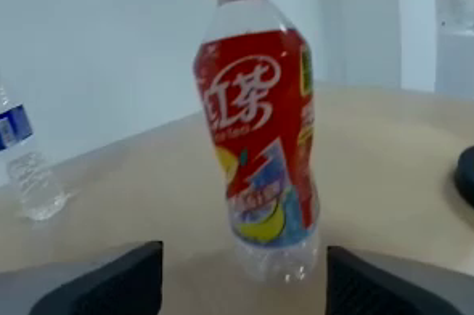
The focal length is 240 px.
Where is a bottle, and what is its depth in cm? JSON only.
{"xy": [251, 66], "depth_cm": 10.4}
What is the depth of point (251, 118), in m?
0.112
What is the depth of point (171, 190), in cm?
31.1
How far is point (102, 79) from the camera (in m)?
0.496
